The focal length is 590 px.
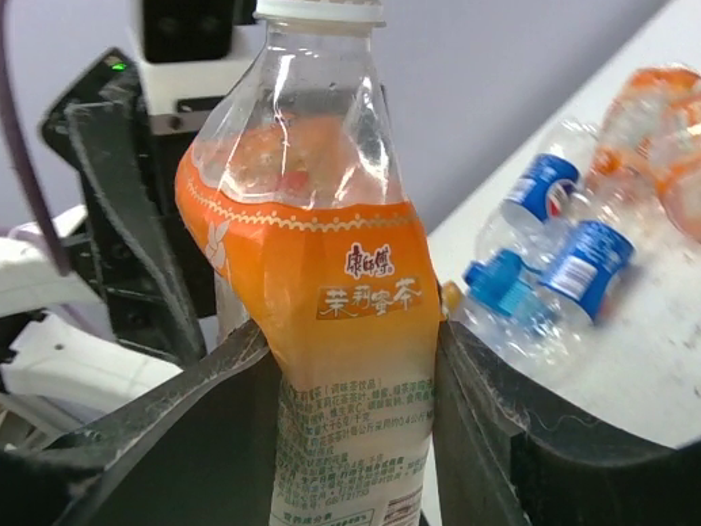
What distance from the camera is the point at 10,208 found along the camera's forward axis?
73.7 cm

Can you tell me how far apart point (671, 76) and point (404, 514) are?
64.0 cm

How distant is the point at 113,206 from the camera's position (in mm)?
229

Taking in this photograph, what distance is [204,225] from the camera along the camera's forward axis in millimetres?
134

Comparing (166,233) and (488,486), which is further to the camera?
(166,233)

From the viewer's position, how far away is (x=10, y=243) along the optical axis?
1.472ft

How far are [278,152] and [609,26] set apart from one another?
34.42 inches

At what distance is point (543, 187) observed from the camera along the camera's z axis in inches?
24.79

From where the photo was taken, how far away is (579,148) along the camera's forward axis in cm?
64.8

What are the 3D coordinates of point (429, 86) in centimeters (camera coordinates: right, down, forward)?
(10.9, -24.3, 80.2)

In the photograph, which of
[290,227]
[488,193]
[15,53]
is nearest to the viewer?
[290,227]

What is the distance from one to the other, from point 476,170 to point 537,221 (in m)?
0.26

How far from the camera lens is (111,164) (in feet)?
0.77

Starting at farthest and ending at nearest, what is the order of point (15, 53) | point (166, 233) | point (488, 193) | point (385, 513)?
point (488, 193) → point (15, 53) → point (166, 233) → point (385, 513)

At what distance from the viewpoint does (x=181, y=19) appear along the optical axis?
25.2cm

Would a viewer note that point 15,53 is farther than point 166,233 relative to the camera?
Yes

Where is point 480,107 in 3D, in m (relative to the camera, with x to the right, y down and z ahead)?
(0.186, -0.221, 0.832)

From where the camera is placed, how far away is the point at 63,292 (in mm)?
431

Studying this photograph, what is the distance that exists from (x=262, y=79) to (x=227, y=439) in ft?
0.26

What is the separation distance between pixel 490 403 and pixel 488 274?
0.52 m

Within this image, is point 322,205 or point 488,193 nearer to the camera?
point 322,205

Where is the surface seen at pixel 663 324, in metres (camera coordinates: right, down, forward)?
(0.255, 0.050, 0.469)

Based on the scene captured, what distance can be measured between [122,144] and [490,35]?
2.238 ft
